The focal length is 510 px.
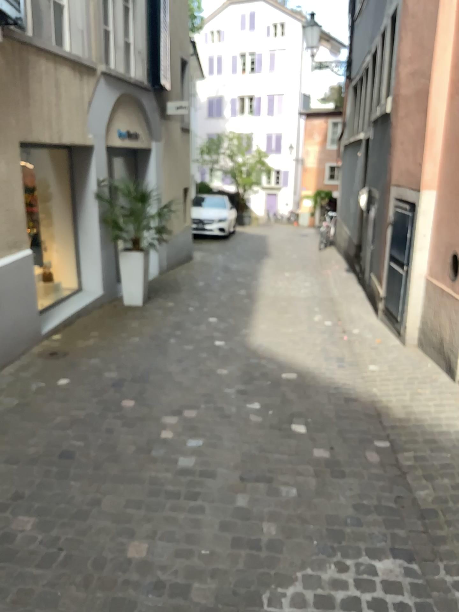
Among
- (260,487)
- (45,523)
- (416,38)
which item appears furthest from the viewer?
(416,38)

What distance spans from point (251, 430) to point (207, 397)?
1.87 ft

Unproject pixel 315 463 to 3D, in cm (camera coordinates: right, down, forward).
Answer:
(49, 93, 290)

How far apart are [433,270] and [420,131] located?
1202 millimetres

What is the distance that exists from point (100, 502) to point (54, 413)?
3.46 ft

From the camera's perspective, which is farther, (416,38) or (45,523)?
(416,38)

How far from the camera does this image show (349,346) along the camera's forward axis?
4918 mm

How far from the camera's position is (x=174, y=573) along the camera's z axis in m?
2.06

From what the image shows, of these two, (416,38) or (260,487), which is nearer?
(260,487)

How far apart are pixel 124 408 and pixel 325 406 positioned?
55.2 inches

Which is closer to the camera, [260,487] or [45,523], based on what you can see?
[45,523]

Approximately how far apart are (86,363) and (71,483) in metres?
1.77

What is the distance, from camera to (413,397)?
3768mm

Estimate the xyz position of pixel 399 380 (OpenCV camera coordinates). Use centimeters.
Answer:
(136, 64, 409)

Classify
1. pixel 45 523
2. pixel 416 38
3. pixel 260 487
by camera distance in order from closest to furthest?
pixel 45 523, pixel 260 487, pixel 416 38

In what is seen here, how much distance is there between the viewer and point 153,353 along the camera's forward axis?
456 centimetres

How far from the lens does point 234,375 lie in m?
4.16

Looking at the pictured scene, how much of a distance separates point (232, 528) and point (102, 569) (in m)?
0.59

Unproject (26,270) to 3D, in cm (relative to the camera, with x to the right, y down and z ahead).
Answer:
(-178, -26, 451)

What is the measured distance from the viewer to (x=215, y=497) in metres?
2.56

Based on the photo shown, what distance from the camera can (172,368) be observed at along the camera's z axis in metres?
4.25

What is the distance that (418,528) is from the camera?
7.81 ft

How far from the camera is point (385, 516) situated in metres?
2.46
